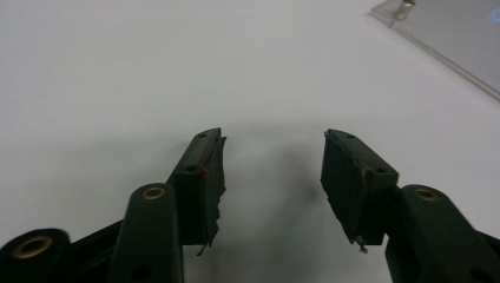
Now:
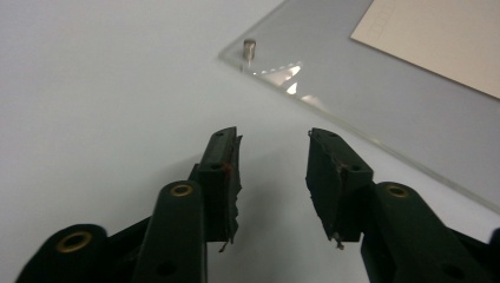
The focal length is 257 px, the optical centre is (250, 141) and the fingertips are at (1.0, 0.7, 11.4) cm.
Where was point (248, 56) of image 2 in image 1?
[400, 16]
